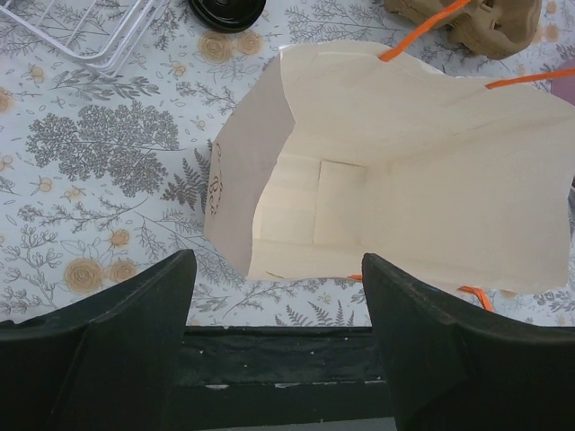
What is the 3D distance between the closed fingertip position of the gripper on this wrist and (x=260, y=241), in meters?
0.28

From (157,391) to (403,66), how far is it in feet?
0.64

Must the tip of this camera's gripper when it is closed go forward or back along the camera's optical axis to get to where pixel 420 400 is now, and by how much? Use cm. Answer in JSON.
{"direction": "back", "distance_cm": 6.3}

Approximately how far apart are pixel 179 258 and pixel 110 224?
30.3 cm

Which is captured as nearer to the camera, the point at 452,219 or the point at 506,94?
the point at 506,94

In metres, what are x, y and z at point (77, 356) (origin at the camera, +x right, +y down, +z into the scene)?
(-0.038, 0.026, 0.065)

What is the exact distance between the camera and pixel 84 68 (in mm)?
378

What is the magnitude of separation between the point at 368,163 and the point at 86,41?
35.2 cm

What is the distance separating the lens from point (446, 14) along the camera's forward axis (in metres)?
0.16

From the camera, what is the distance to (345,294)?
47.9 centimetres

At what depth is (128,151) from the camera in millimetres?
394

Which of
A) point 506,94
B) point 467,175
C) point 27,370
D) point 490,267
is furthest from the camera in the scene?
point 467,175

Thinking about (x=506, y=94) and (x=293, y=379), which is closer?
(x=506, y=94)

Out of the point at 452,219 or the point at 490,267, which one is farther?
the point at 452,219

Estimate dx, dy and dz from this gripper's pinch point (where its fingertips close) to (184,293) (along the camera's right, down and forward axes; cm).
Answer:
(-3.5, 1.0, -1.6)

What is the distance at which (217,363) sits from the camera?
1.432ft

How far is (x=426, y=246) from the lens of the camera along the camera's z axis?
34.0cm

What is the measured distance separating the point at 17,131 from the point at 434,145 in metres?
0.42

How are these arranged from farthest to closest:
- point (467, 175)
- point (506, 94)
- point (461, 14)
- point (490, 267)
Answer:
1. point (461, 14)
2. point (467, 175)
3. point (490, 267)
4. point (506, 94)

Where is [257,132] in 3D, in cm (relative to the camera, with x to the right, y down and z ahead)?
(-1.4, -5.1, 20.7)

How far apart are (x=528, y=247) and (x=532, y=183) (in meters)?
0.04

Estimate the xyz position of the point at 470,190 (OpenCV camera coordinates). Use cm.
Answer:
(15.7, -2.3, 28.9)

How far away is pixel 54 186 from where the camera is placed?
376 millimetres

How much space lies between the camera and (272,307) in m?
0.45

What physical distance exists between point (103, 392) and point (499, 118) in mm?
277

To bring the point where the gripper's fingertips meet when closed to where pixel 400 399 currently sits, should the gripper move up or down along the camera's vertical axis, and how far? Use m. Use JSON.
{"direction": "down", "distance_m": 0.034}

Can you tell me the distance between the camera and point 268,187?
44.1 centimetres
